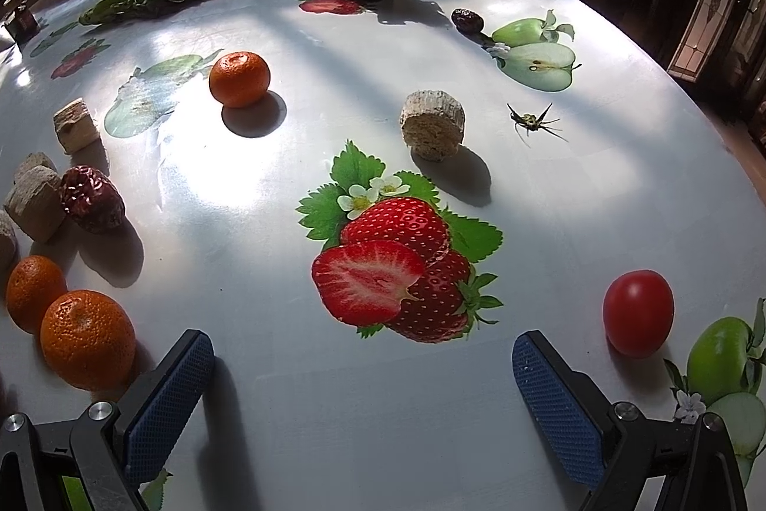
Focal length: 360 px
Input: Pulling a string tight with the cherry tomato at column 638, row 320 as the anchor and the lone chunk as the far end, which way does it stretch in the image, left or right?
Options: left | right
Output: left
Input: If the mandarin at column 88, row 347 were moved to the other side of the cherry tomato at column 638, row 320, which way would it travel in the picture, left or right?
Options: left | right
Output: right
Input: Suppose the arm on whichever side of the frame is closer handles the mandarin at column 88, row 347. Is that the right-side arm?
Options: yes | no
Output: no
Input: If two balls were rolled at equal speed straight from the camera, one to the green calyx and one to the mandarin at column 88, row 347, which object would be hit later, the mandarin at column 88, row 347 or the green calyx?
Options: the mandarin | the green calyx
Output: the green calyx
Input: Which way should the camera pan to bring the green calyx to the centre of the view, left or right?
Options: right | left
Output: right
Input: For a time-of-flight sensor at the lens, would the lone chunk or the cherry tomato at column 638, row 320 return its echo earlier? Answer the lone chunk or the cherry tomato at column 638, row 320.
Options: the cherry tomato | the lone chunk
Output: the cherry tomato
